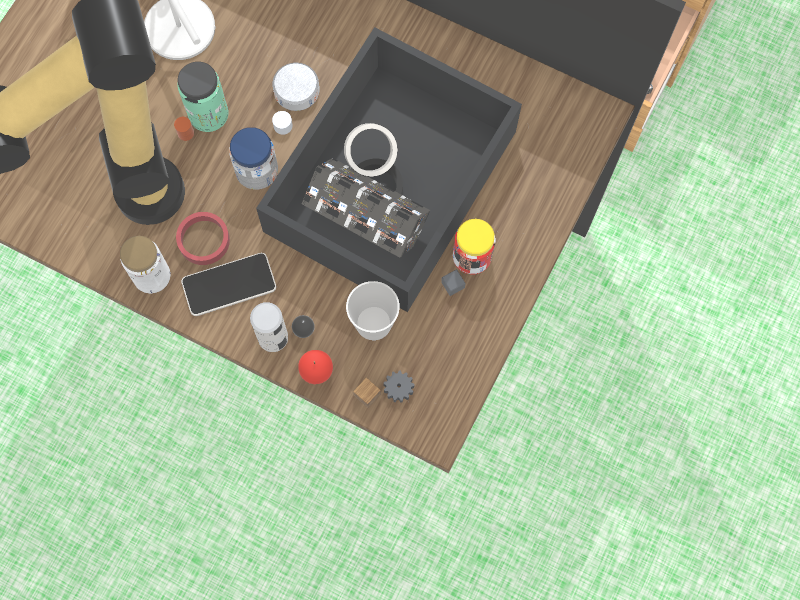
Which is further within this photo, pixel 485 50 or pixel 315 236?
pixel 485 50

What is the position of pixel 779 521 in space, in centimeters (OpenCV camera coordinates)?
(85.3, 49.8, 286.2)

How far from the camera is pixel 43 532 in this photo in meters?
2.85

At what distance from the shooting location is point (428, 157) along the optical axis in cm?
233.2

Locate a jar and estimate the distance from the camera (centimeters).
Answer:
(145, 264), 213.6 centimeters

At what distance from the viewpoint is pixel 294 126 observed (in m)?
2.35

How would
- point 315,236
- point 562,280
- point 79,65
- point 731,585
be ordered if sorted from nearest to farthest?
1. point 79,65
2. point 315,236
3. point 731,585
4. point 562,280

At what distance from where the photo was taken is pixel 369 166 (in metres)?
2.31

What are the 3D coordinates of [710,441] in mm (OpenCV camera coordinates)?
(710, 324, 2913)

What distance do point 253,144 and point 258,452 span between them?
923mm

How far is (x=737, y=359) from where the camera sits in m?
2.97

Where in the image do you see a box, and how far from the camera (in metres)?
(365, 207), 2.196 metres

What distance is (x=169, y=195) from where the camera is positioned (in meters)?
2.27

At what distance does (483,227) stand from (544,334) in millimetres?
855

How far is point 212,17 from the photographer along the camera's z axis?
94.55 inches

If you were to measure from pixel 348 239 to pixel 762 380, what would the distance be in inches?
46.70

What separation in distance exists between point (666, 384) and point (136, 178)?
1404 millimetres

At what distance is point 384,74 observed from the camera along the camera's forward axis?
2.38 metres
